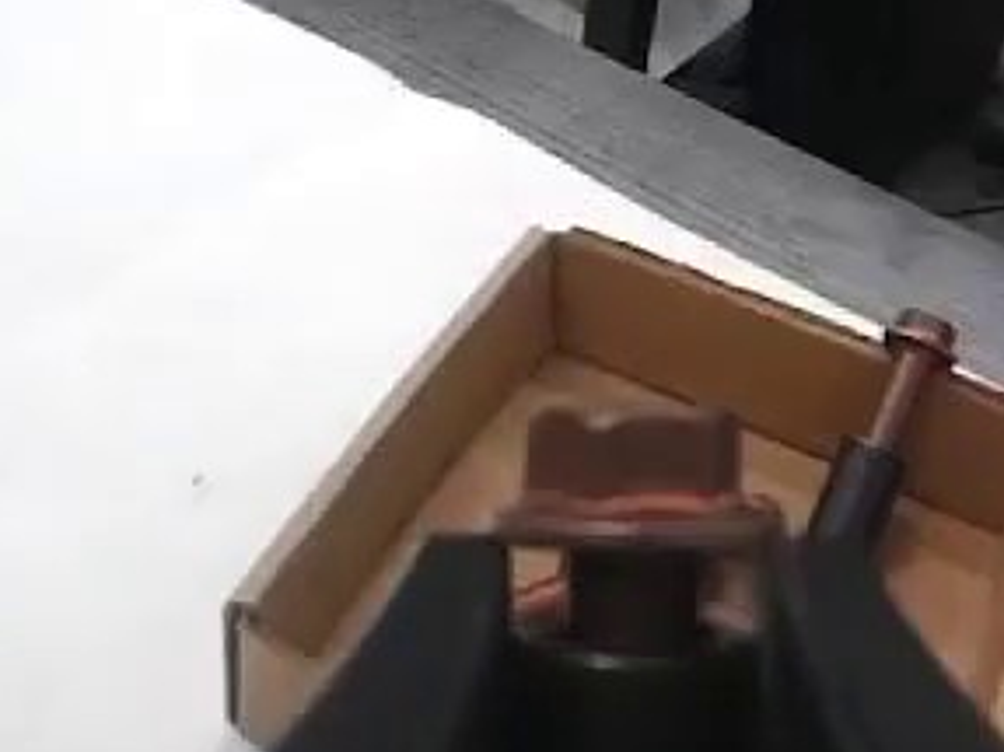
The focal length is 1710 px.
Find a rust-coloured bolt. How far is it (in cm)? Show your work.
Location: (925, 344)
Opposite edges: (901, 439), (926, 312)
Size in pixels = √((926 - 901)² + (439 - 312)²) = 129 px
Actual size ≈ 3.3 cm
Distance from the camera = focal length · actual size / size in pixels = 1710 · 3.3 / 129 = 43.7 cm
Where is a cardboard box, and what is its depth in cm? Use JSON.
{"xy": [582, 320], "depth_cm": 48.3}
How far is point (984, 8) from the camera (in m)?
2.016
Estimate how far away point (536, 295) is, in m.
0.471
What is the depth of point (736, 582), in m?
0.114
